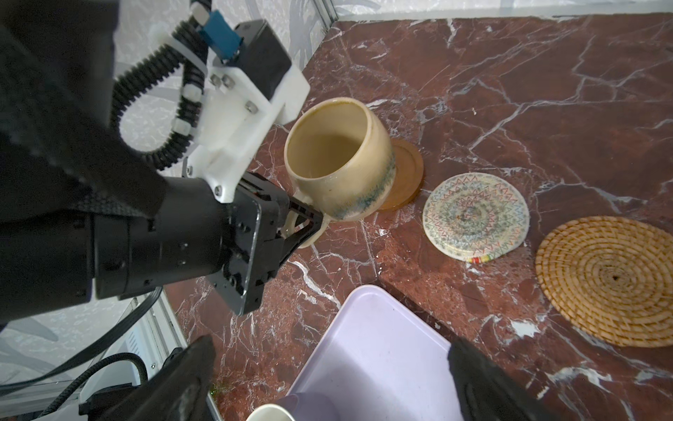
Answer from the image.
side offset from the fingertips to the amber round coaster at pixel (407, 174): 12 centimeters to the right
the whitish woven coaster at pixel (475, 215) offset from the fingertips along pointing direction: 19 centimeters
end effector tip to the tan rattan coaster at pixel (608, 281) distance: 28 centimeters
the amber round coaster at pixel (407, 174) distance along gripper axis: 26 centimeters
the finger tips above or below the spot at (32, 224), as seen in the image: below
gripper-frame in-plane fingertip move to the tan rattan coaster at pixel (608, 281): 25 centimeters to the right / 6 centimeters down
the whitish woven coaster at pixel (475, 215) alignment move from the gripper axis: 18 centimeters to the right / 4 centimeters down
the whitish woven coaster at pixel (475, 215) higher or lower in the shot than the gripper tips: higher
